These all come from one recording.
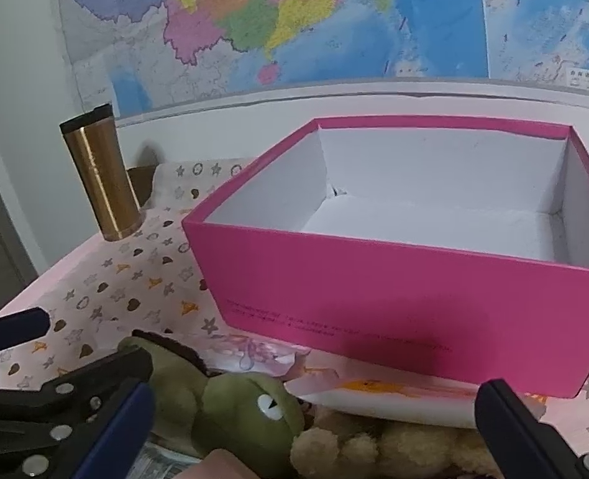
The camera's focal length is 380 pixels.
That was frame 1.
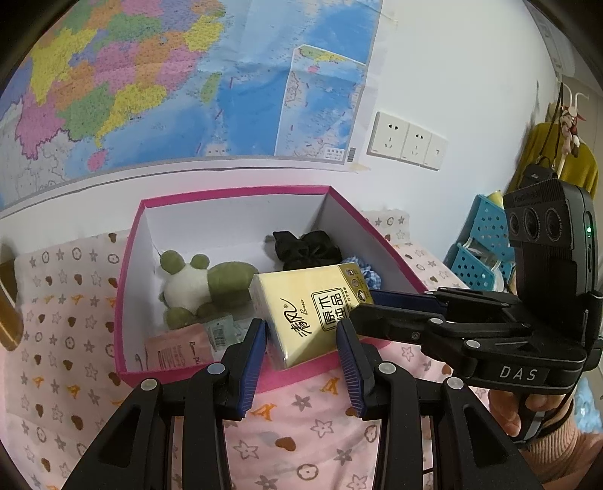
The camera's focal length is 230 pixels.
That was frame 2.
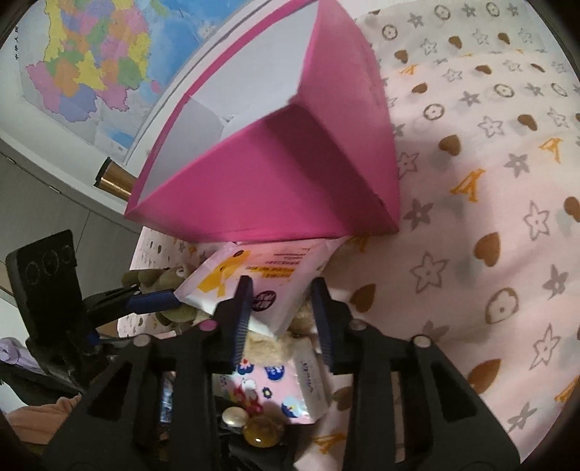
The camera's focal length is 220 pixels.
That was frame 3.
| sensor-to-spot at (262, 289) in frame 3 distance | 130 mm |
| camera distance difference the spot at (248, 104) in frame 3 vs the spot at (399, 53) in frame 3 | 161 mm |
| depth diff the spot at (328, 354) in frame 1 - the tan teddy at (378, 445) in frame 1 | 114 mm |
